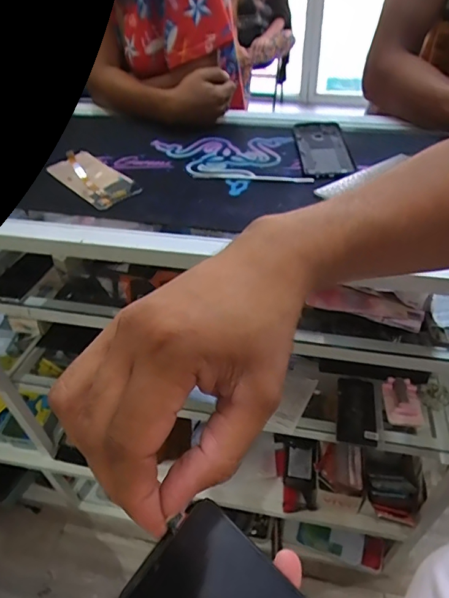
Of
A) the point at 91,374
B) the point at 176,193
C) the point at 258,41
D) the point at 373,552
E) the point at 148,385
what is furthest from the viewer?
the point at 258,41

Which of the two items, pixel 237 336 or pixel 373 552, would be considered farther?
pixel 373 552

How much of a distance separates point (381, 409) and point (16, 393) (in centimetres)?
74.1

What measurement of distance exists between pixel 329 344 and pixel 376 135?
33.1cm

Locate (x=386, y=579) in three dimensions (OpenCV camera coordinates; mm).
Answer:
(429, 744, 1184)

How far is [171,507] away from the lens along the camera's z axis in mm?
190

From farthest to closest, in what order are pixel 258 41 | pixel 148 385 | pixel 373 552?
pixel 258 41, pixel 373 552, pixel 148 385

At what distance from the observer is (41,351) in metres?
0.999

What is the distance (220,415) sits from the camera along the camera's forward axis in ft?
0.651

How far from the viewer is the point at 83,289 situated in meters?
1.066

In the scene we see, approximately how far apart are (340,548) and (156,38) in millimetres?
1229

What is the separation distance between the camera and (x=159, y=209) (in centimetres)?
55.7

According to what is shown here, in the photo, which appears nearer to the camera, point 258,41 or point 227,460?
point 227,460

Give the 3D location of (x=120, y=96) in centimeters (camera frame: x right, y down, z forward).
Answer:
(-16.9, -33.0, 72.7)

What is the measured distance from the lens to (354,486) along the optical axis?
961 mm

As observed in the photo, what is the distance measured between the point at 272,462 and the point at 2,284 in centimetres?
81.0

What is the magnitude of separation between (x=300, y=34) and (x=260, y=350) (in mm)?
2272

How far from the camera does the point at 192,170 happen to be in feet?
2.081

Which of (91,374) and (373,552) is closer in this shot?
(91,374)

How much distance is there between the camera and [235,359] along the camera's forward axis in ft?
0.615

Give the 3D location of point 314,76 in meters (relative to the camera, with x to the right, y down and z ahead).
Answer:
(0.449, -1.112, 2.232)

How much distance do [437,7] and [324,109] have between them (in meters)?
2.095

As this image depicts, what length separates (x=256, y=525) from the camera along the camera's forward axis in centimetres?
121.7
